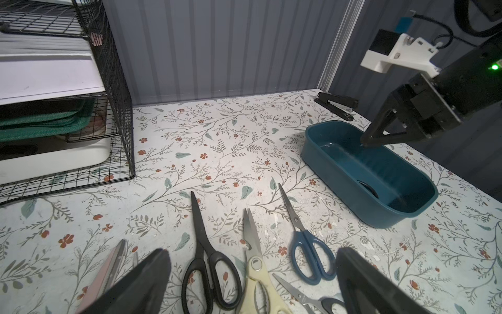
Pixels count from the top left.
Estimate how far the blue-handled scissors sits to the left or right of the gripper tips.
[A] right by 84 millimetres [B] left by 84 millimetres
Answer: A
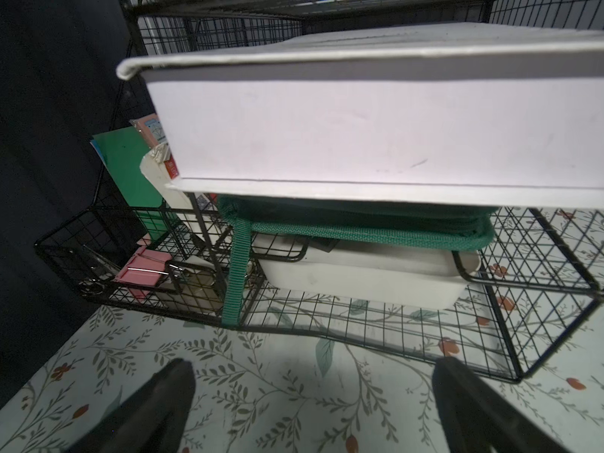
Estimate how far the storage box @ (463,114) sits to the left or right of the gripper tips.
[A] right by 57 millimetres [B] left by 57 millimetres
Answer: A
